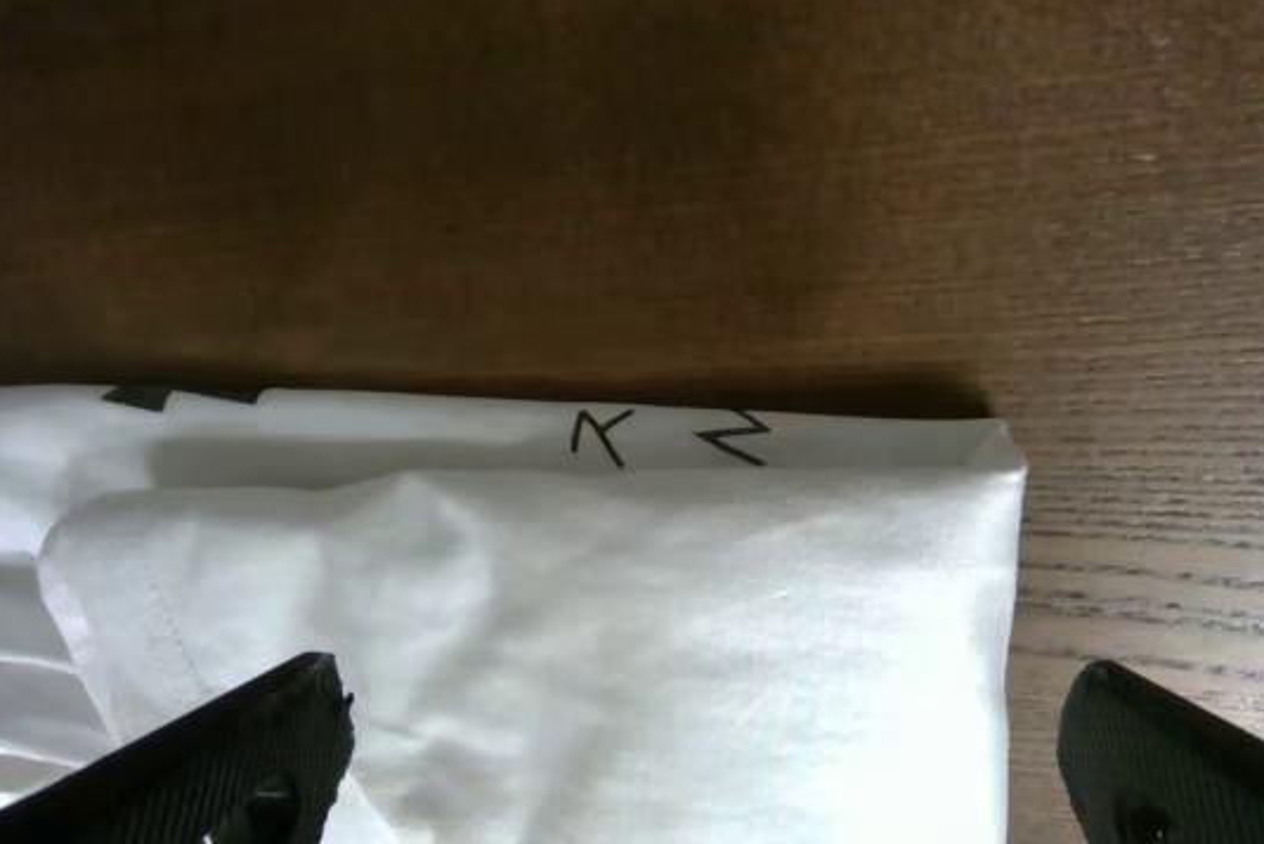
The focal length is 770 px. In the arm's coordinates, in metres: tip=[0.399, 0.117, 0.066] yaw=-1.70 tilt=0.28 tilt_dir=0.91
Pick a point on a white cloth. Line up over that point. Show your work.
White cloth: pixel (57, 445)
Spot straight below the gripper: (769, 534)
Error right in the picture ≈ -0.189 m
Error up in the picture ≈ -0.003 m
Picture right, in the arm's axes = (cos(yaw), sin(yaw)) = (cos(-1.70), sin(-1.70)) = (-0.129, -0.992)
Picture up, in the arm's axes = (-sin(yaw), cos(yaw)) = (0.992, -0.129)
Move = error right × picture right + error up × picture up = -0.189 × (-0.129, -0.992) + (-0.003) × (0.992, -0.129) = (0.021, 0.188) m
Goal = tip + move = (0.399, 0.117) + (0.021, 0.188) = (0.420, 0.305) m
Distance to move = √(0.021² + 0.188²) = 0.189 m
Already lined up (within 0.02 m)? 0.189 ≥ 0.02, so no
